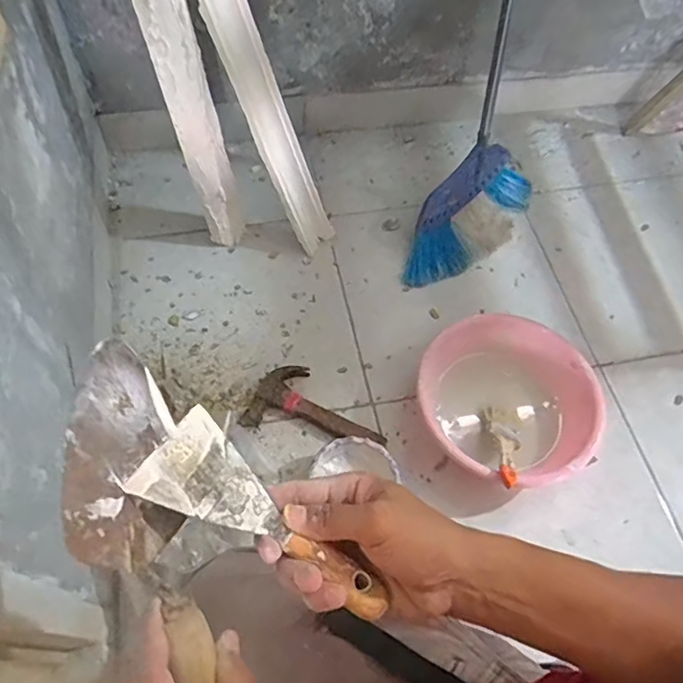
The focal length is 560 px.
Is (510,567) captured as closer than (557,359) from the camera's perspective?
Yes

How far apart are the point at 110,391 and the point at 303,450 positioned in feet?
1.83

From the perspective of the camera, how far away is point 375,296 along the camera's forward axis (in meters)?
1.03

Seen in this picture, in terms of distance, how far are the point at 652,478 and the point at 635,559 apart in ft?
0.42

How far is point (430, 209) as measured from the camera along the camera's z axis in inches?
41.63

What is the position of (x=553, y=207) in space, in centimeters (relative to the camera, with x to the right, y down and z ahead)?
(43.6, -27.5, 116.1)

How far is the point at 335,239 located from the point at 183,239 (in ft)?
0.93

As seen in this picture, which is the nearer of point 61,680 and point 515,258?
point 61,680

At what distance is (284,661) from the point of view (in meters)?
0.53

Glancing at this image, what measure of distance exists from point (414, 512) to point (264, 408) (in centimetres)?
54.2

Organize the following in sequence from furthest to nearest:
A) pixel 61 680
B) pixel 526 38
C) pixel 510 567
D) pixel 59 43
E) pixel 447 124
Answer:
pixel 447 124
pixel 526 38
pixel 59 43
pixel 61 680
pixel 510 567

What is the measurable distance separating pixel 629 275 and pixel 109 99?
103.0 cm

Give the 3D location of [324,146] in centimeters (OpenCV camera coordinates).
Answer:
(-3.7, -41.3, 119.8)

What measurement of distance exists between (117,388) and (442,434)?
0.55 metres

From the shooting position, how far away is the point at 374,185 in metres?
1.15

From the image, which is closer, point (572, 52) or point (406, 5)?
point (406, 5)

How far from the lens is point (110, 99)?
103.3cm

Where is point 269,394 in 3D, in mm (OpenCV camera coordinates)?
(-112, 83, 882)

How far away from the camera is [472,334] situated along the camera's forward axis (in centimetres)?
87.9

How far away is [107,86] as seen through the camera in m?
1.01

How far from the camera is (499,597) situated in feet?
1.17

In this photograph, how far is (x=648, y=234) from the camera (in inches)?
45.18

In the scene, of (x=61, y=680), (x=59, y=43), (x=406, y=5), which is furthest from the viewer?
(x=406, y=5)
